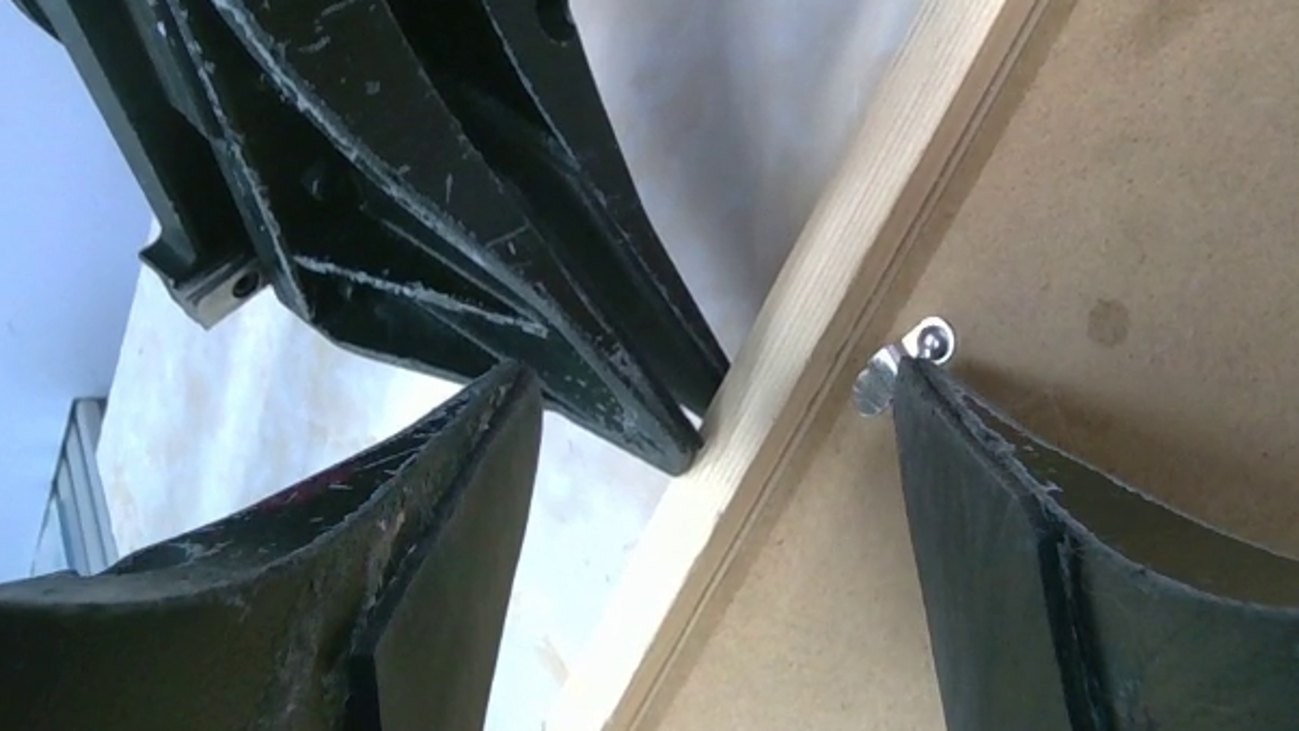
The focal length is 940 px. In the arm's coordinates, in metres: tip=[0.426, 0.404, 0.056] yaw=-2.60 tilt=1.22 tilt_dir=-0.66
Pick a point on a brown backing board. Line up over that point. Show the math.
Brown backing board: at (1284, 264)
Going straight down, the gripper lands at: (804, 384)
Error right in the image ≈ 0.077 m
Error up in the image ≈ 0.012 m
Image right, in the arm's axes = (cos(yaw), sin(yaw)) = (cos(-2.60), sin(-2.60)) = (-0.857, -0.516)
Image up, in the arm's axes = (-sin(yaw), cos(yaw)) = (0.516, -0.857)
Move = error right * image right + error up * image up = 0.077 * (-0.857, -0.516) + 0.012 * (0.516, -0.857) = (-0.060, -0.050) m
Goal = tip + move = (0.426, 0.404) + (-0.060, -0.050) = (0.366, 0.354) m
Length of the move = sqrt((-0.060)^2 + (-0.050)^2) = 0.078 m
Lined up before moving (within 0.02 m)? 0.078 >= 0.02, so no
